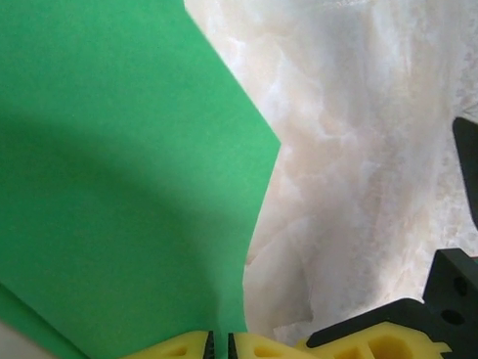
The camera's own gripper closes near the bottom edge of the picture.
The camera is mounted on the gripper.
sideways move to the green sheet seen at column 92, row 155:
Left 2.2cm
